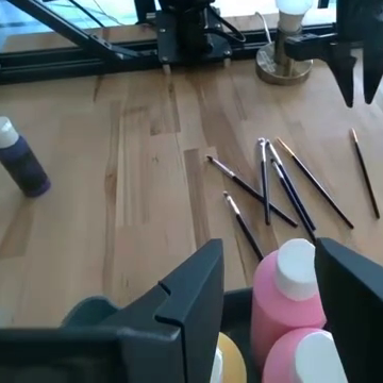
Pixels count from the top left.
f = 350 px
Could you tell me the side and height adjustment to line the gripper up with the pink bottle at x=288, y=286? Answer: Right: 0.5 in, down: 2.1 in.
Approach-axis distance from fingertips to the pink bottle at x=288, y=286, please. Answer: 2.1 in.
